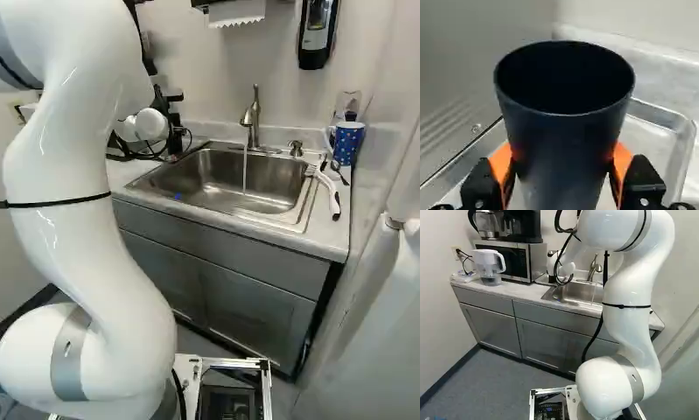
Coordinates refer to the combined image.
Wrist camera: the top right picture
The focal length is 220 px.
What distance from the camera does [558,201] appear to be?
0.135 metres

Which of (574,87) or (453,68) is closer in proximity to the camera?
(574,87)

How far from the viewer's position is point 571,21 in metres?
0.384

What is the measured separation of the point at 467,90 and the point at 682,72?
0.287 metres

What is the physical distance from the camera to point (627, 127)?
13.14 inches

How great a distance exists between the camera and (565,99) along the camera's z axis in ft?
0.506

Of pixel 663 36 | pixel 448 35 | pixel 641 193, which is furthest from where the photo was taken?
pixel 663 36

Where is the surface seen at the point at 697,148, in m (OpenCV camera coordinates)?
(0.192, 0.060, 0.304)

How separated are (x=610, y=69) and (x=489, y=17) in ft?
0.551

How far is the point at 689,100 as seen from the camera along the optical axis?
32.4 centimetres

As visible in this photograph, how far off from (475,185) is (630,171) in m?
0.089

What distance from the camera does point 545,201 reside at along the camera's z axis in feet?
0.451

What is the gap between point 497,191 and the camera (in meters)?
0.131

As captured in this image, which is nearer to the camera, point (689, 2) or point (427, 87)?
point (427, 87)

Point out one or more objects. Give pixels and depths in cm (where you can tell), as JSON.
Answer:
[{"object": "dark cup", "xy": [563, 127]}, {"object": "shiny metal tray", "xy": [676, 129], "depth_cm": 31.2}]

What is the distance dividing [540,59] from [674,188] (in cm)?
20.0

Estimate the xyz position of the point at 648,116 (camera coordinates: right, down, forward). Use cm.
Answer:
(13.6, 1.7, 33.5)

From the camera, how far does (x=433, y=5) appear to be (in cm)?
18.4
